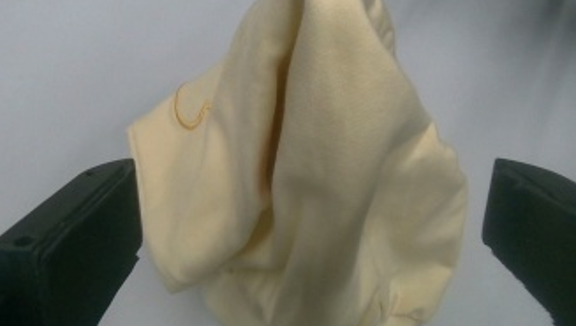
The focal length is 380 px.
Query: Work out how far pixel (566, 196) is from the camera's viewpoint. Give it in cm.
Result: 7.6 cm or so.
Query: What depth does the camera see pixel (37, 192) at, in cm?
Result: It's roughly 24.6 cm from the lens.
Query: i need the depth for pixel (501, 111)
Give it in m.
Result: I'd say 0.306 m.
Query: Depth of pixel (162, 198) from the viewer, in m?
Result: Its depth is about 0.192 m.
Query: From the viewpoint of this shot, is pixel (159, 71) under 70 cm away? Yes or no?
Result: yes
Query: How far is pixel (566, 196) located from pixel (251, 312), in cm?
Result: It's about 14.0 cm.
